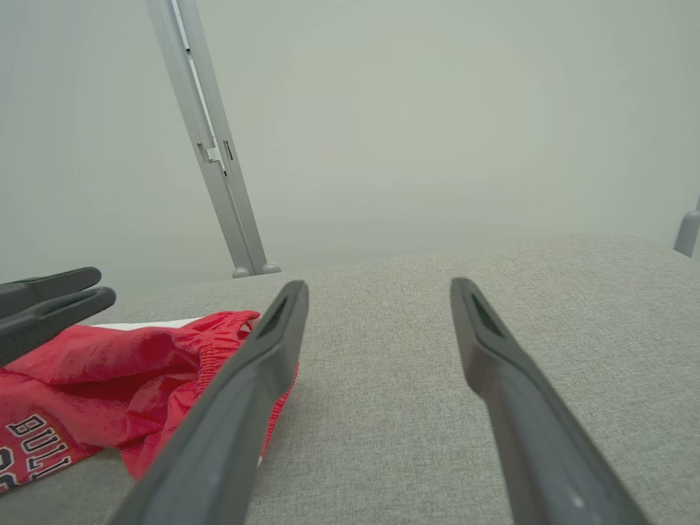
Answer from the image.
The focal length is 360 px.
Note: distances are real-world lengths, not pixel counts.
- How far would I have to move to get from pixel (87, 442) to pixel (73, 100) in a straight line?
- 670 mm
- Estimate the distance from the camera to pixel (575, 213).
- 749 mm
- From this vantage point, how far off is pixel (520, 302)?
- 335 mm
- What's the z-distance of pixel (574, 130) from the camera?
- 675 mm
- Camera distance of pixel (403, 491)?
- 201 mm
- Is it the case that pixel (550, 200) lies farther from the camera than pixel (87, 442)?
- yes
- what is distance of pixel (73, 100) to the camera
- 651 mm
